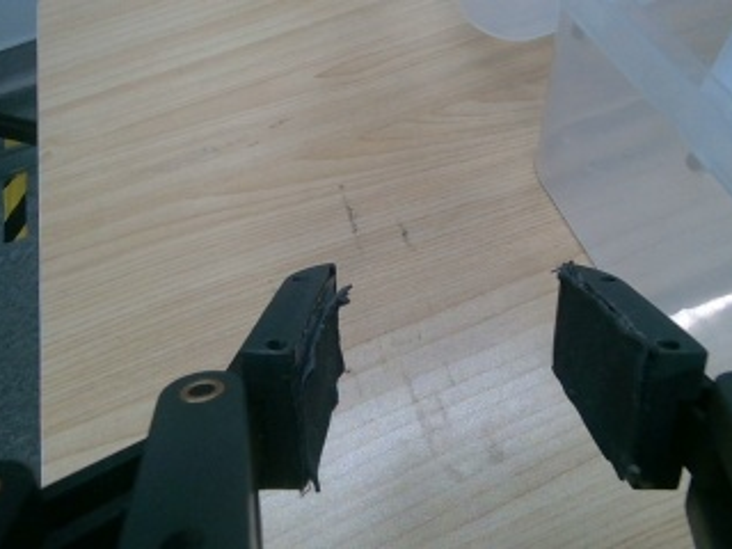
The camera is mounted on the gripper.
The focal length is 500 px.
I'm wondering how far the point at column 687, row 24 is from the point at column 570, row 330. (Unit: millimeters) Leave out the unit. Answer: 261
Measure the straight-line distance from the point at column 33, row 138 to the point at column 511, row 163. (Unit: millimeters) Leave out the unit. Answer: 1224
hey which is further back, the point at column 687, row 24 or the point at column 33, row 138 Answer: point at column 33, row 138
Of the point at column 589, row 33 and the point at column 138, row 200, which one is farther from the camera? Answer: point at column 138, row 200
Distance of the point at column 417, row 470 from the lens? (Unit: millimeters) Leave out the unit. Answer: 180
